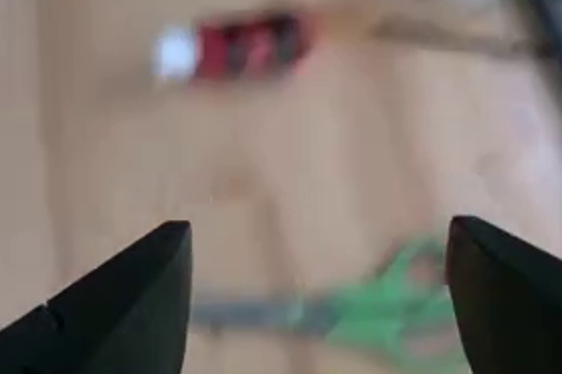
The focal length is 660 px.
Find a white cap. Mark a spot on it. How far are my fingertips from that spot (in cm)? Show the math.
Where the fingertips would meet: pixel (336, 254), depth ≈ 10.9 cm
White cap: pixel (178, 55), depth ≈ 38.5 cm
Forward = object depth − fingertip depth = 38.5 − 10.9 = 27.6 cm
Right of the fingertips ≈ -6.5 cm
Down from the fingertips ≈ -6.9 cm
Total distance = √(forward² + right² + down²) = √(27.6² + (-6.5)² + (-6.9)²) = 29.2 cm
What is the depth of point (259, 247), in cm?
36.3
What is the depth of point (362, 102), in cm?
43.1
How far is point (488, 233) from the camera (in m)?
0.098
